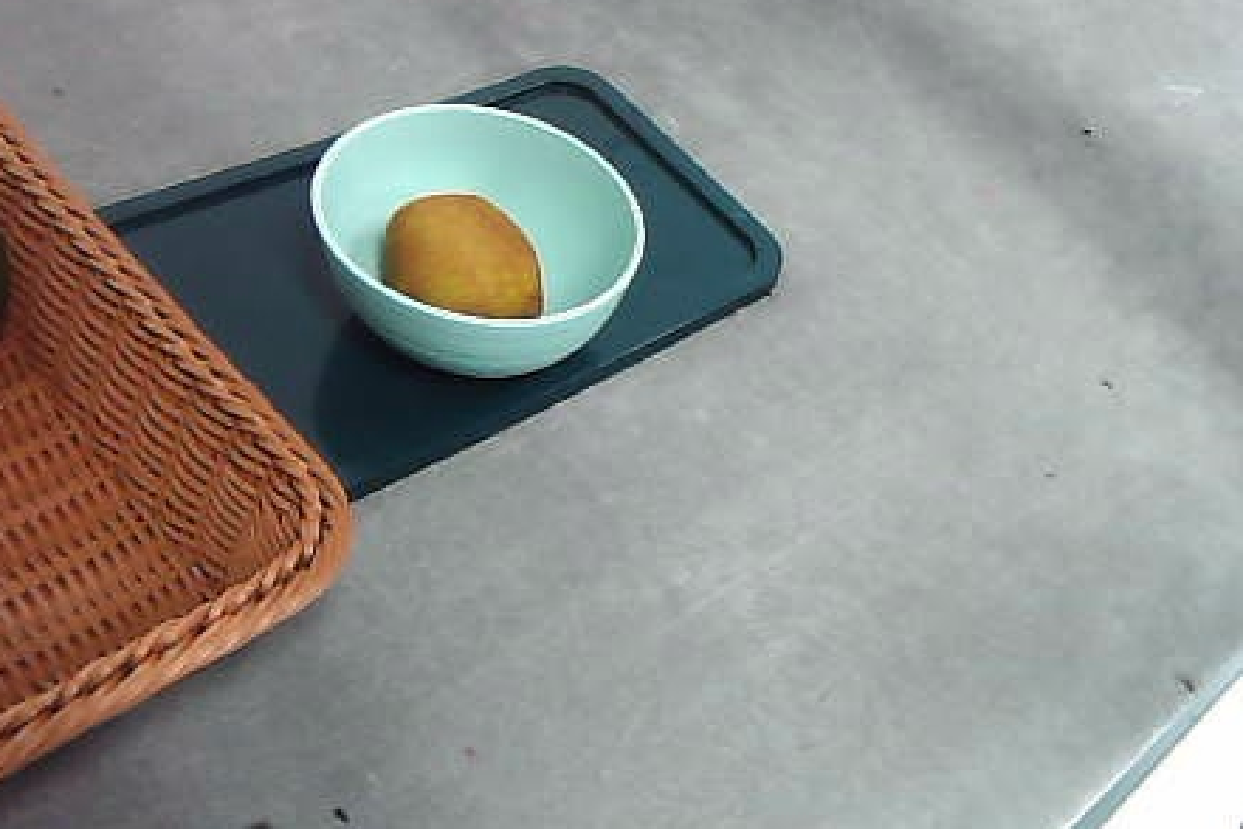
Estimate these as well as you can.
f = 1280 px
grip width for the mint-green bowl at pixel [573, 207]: 11.9 cm
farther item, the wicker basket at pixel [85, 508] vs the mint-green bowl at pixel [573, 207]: the mint-green bowl
